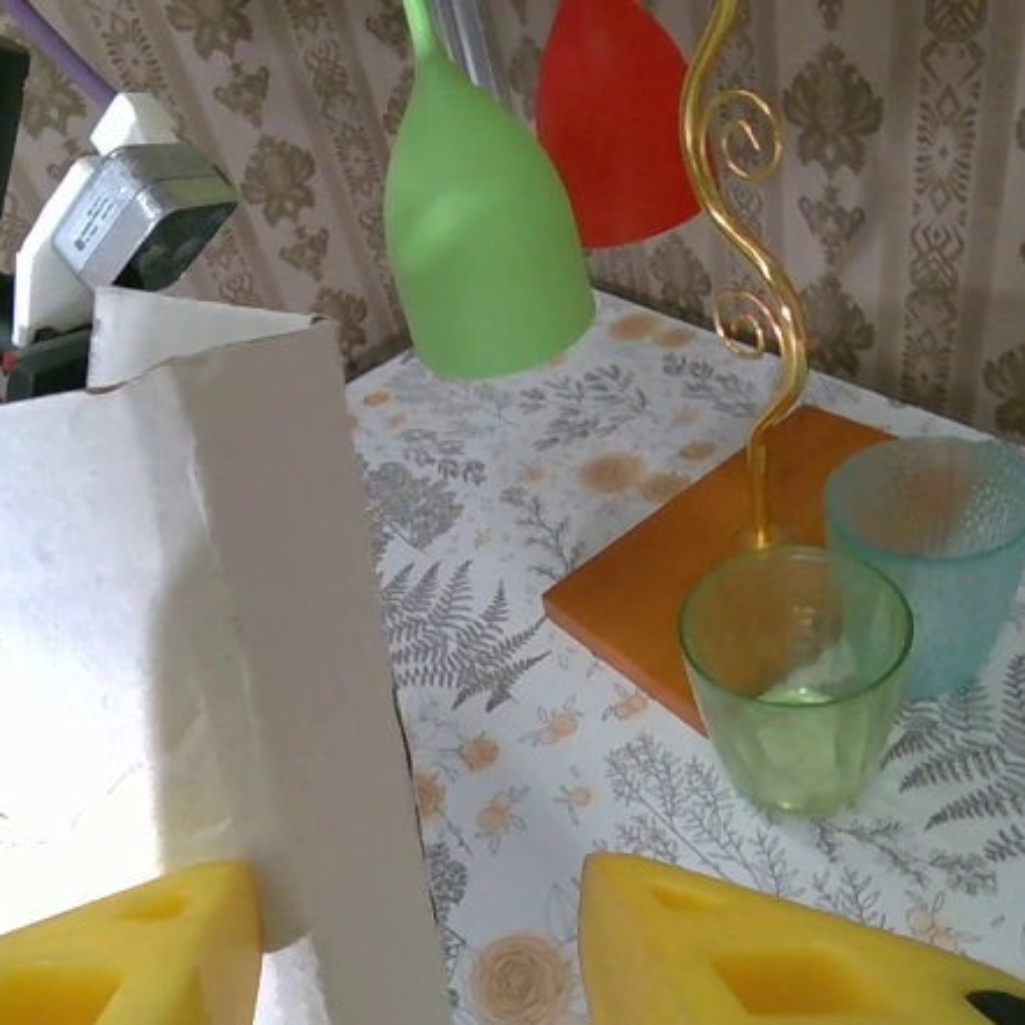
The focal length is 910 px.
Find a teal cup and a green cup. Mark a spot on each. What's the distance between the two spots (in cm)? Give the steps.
Teal cup: pixel (940, 511), depth: about 37.2 cm
Green cup: pixel (796, 636), depth: about 39.0 cm
Gap in the image plane: about 7.5 cm
Depth gap = 39.0 - 37.2 = 1.8 cm
Distance = sqrt(gap in the image plane^2 + depth gap^2) = sqrt(7.5^2 + 1.8^2) = 7.7 cm
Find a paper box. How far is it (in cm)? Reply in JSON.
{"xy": [135, 550], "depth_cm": 8.6}
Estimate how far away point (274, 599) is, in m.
0.090
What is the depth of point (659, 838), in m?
0.392
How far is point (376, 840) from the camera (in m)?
0.108
